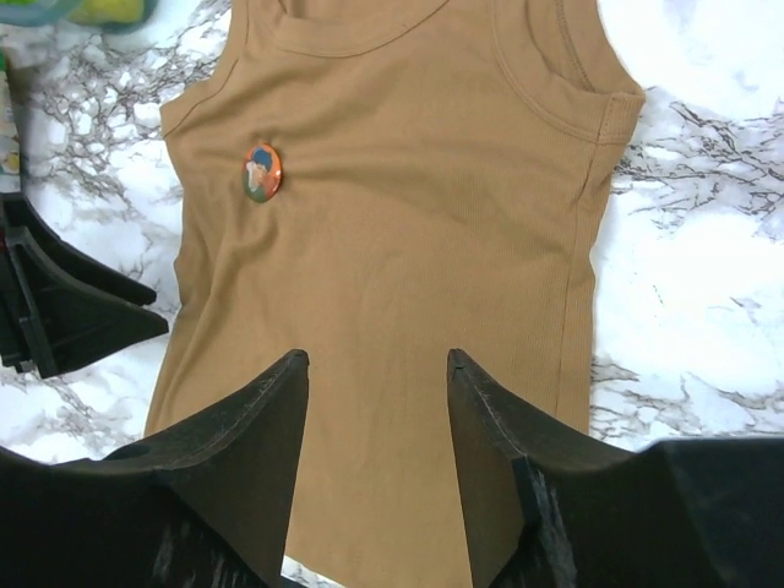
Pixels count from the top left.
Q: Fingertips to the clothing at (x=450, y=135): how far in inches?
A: 8.2 inches
